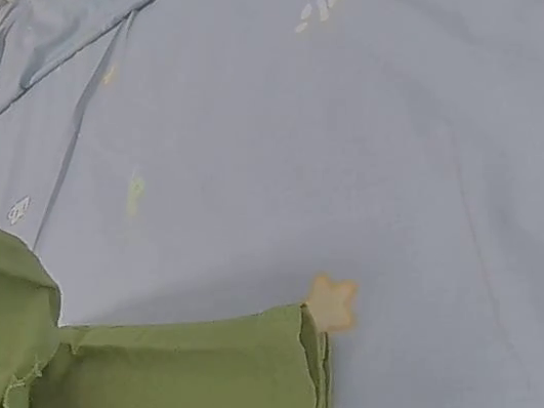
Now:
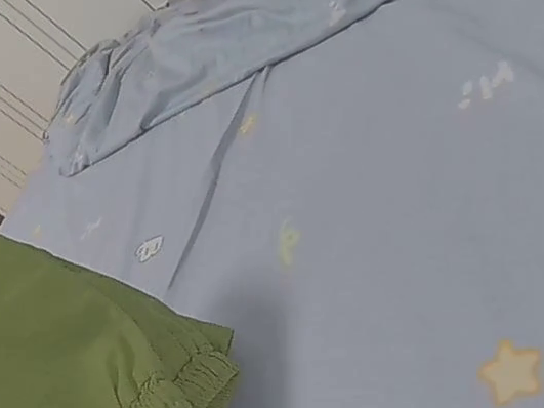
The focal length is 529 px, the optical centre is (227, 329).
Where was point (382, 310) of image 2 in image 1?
[206, 253]
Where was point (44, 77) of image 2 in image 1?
out of view
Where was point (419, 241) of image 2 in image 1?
[245, 178]
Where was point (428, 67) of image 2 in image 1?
out of view
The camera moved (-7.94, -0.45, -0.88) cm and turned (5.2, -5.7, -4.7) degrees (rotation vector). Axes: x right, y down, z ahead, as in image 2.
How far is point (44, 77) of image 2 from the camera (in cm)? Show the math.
In image 1: out of view, so can't triangulate
Estimated depth ~ 156.7 cm
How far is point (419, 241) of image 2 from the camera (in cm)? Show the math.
In image 1: (245, 178)
Lens distortion: too large to triangulate
Estimated depth ~ 34.5 cm
